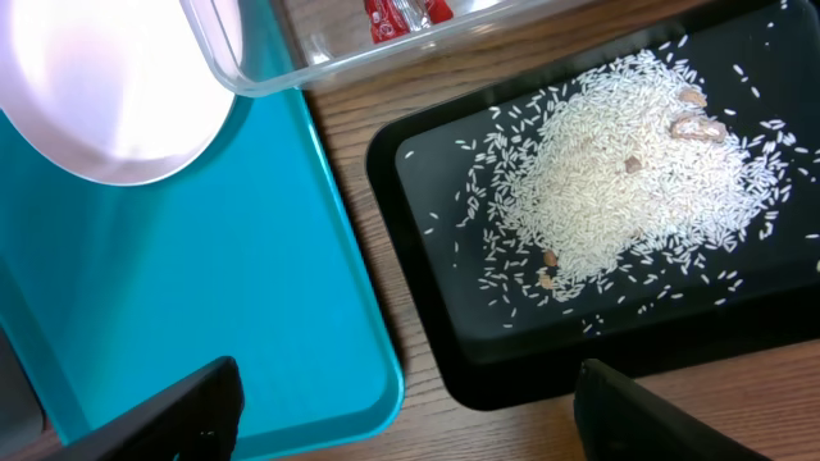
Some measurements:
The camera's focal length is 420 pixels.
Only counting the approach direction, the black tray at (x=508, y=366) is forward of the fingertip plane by fifteen centimetres.
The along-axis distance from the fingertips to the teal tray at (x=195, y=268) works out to twenty centimetres.
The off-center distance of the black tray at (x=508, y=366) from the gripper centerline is seven centimetres right.
